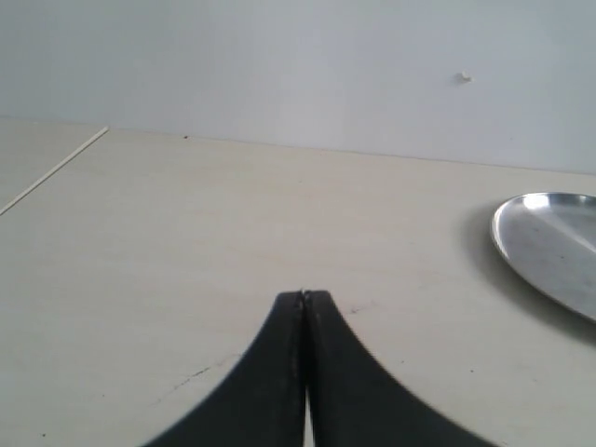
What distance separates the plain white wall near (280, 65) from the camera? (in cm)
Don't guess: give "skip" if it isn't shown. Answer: 63.1cm
